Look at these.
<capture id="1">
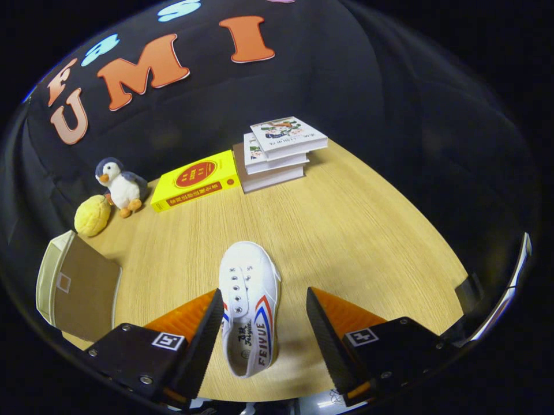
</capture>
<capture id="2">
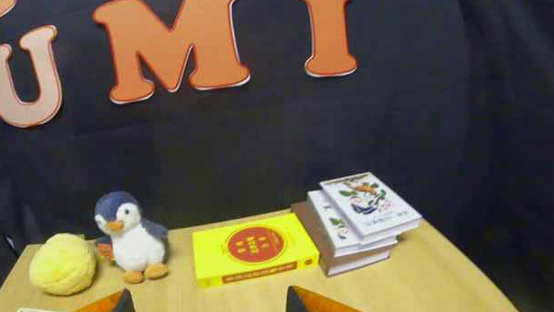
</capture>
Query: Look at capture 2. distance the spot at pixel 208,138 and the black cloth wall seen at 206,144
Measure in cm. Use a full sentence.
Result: The estimated distance from the black cloth wall seen at 206,144 to the spot at pixel 208,138 is 1.8cm.
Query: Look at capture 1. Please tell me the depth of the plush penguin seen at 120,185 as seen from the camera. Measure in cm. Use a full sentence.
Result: From where the picture was taken, the plush penguin seen at 120,185 is about 44.0cm away.
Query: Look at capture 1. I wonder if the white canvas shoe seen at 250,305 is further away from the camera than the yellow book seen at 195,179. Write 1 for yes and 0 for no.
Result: 0
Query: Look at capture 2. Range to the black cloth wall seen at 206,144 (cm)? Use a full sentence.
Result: The black cloth wall seen at 206,144 has a depth from the camera of 76.9cm.
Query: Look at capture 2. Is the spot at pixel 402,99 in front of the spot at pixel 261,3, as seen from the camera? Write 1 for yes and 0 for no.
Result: 0
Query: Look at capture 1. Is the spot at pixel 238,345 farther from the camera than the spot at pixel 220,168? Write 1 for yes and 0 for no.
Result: 0
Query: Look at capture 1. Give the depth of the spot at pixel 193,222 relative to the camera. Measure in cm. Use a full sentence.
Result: From the lens, the spot at pixel 193,222 is about 40.8cm away.
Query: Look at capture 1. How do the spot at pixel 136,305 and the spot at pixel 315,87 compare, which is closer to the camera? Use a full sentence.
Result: Measured from the camera, the closer of the spot at pixel 136,305 and the spot at pixel 315,87 is the spot at pixel 136,305.
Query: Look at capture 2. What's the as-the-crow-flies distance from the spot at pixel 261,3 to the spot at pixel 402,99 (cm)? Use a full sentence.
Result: The Euclidean distance from the spot at pixel 261,3 to the spot at pixel 402,99 measures 51.6cm.
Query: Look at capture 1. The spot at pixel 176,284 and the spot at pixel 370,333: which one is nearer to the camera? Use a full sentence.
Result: Weighing the spot at pixel 176,284 against the spot at pixel 370,333 for camera distance, the nearer is the spot at pixel 370,333.
